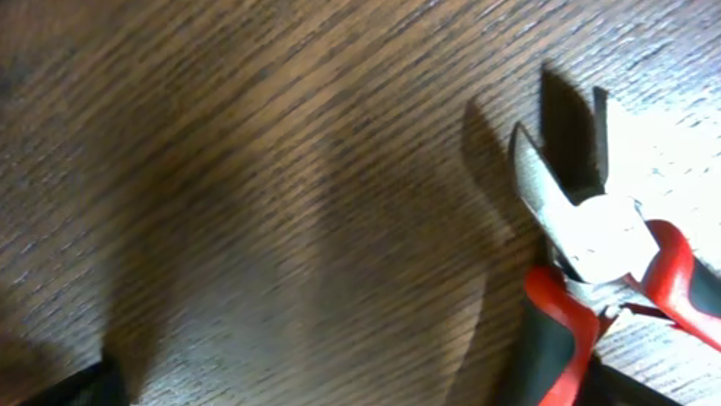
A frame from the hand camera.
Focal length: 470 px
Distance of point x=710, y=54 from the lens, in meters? About 0.073 m.
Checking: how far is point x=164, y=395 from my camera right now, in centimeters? About 9.7 cm.
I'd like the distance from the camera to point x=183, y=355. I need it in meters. About 0.093 m.
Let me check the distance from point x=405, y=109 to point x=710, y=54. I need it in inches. About 1.8 in.
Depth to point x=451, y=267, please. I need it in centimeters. About 8.6 cm.
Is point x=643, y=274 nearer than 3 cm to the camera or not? No.
